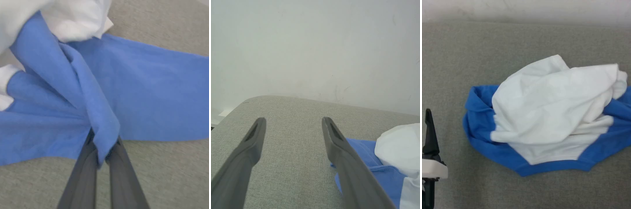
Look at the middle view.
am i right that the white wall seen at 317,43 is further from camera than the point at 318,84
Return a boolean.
False
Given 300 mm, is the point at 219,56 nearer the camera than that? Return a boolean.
False
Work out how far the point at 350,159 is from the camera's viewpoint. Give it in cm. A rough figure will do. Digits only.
7
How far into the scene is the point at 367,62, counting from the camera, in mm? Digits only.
498
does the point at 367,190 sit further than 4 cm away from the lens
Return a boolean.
True
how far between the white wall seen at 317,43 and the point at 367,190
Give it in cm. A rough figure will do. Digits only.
48
